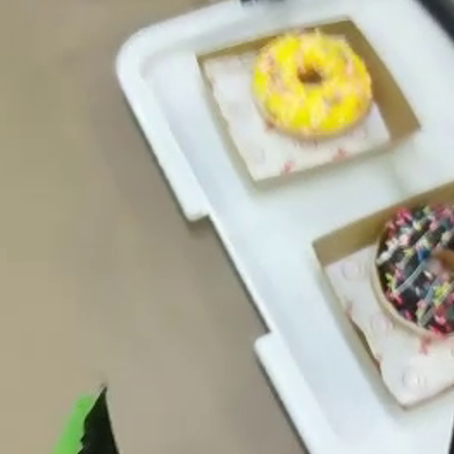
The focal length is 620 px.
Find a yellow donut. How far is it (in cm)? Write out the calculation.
Pixel: (313, 87)
Edge pixels: (254, 84), (370, 84)
Span in pixels = 370 − 254 = 116 px
Actual span ≈ 9.2 cm
Depth = focal length × actual span ÷ span in pixels = 620 × 9.2 ÷ 116 = 49.2 cm
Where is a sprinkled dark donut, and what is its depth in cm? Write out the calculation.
Pixel: (439, 256)
Edge pixels: (440, 206), (440, 335)
Span in pixels = 335 − 206 = 129 px
Actual span ≈ 9.1 cm
Depth = focal length × actual span ÷ span in pixels = 620 × 9.1 ÷ 129 = 43.7 cm
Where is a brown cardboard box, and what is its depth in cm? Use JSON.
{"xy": [397, 116], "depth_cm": 48.4}
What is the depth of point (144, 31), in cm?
54.2
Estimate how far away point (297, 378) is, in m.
0.391
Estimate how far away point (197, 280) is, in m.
0.442
